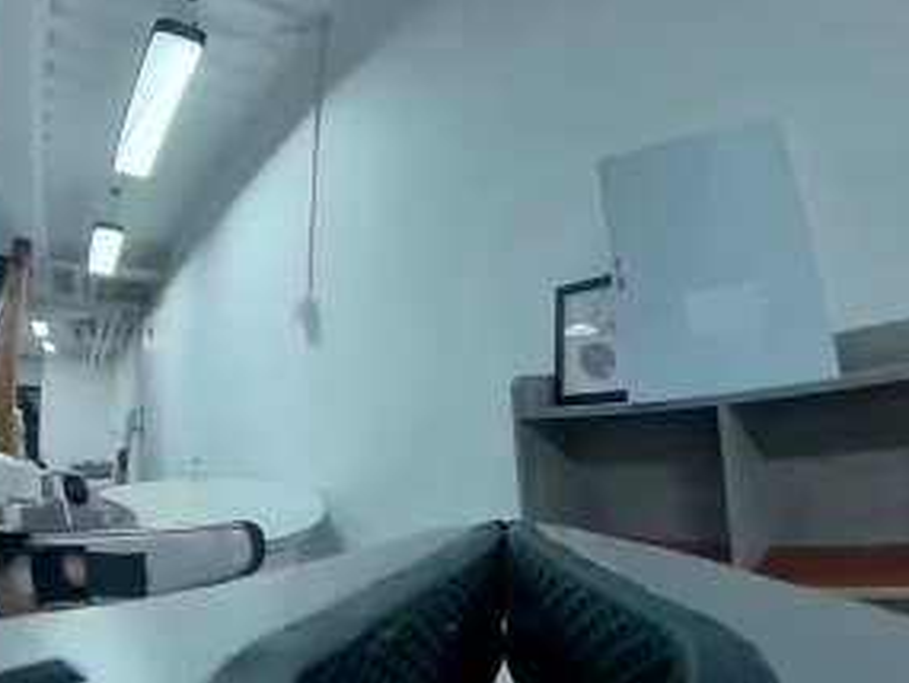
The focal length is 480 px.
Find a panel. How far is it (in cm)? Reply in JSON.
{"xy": [712, 263], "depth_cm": 54.7}
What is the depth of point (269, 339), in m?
1.770
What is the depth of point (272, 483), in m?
1.535
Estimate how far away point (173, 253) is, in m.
3.406
